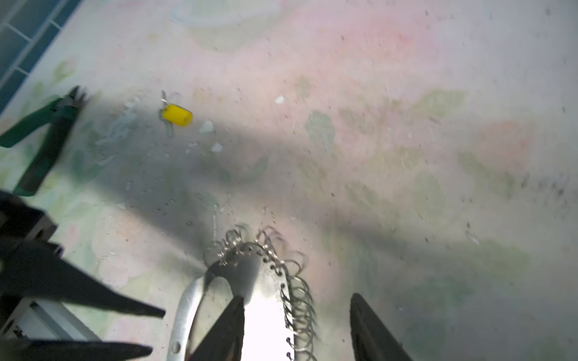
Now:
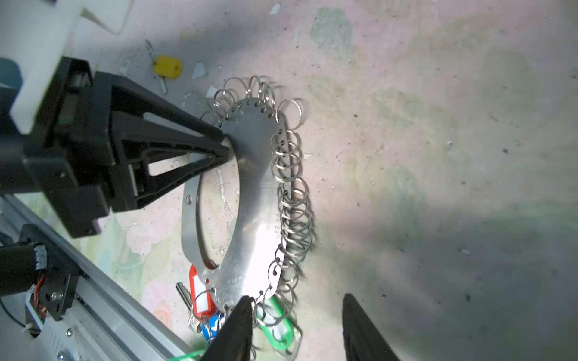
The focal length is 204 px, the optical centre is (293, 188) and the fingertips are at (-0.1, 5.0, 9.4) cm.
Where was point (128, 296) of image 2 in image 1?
[87, 330]
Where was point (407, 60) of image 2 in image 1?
[370, 164]
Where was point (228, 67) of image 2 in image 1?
[234, 132]
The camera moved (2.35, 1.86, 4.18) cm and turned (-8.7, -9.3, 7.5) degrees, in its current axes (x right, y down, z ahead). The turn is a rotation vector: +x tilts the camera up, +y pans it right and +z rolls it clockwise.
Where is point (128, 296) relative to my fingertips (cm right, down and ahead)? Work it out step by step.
Match in image 1: (87, 330)
Lens distortion: small
Without the rotation = (87, 330) rotated by (8.7, 9.3, -7.5) degrees = (172, 293)
Shift in x = 172 - 128 = 44 px
Pixels from centre = 172 - 293 = -121 px
Depth = (focal length * move right - pixels from centre * move ahead) / shift = (204 * 2.35 - (-121) * 4.18) / 44 = (479.4 - (-505.78)) / 44 = 985.18 / 44 = 22.4 cm
Right of the camera ≈ -18.3 cm
Down from the camera ≈ 11.1 cm
From the fingertips = (right, down, depth) - fingertips = (-18.3, 11.1, 22.4) - (-0.1, 5.0, 9.4) = (-18.2, 6.1, 13.0) cm
Would closing now pinch that exact spot? no
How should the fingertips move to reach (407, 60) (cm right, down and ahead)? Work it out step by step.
Match in image 1: (370, 164)
Lens distortion: small, but non-square pixels can throw off triangulation
Depth by eye ≈ 13.8 cm
Right of the camera ≈ 7.7 cm
Down from the camera ≈ -8.2 cm
From the fingertips = (right, down, depth) - fingertips = (7.7, -8.2, 13.8) - (-0.1, 5.0, 9.4) = (7.8, -13.2, 4.4) cm
Would closing now pinch that exact spot? no
